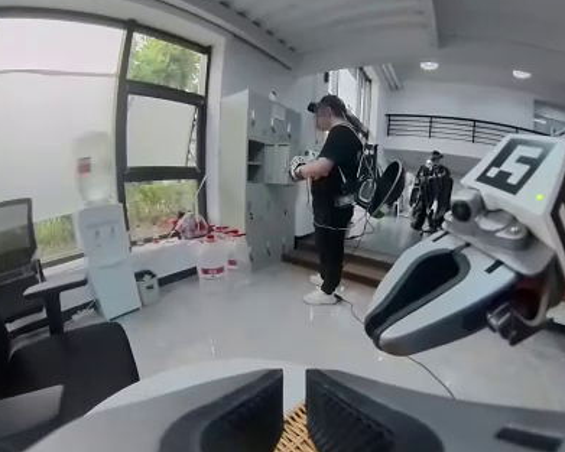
### quick check: the point at x=289, y=354 or the point at x=325, y=298 closer to cam?
point at x=289, y=354

### Which is more close to camera, the point at x=195, y=198 or the point at x=440, y=107?
point at x=195, y=198

### The point at x=181, y=153 vs the point at x=166, y=305: is the first one farther from the camera?
yes

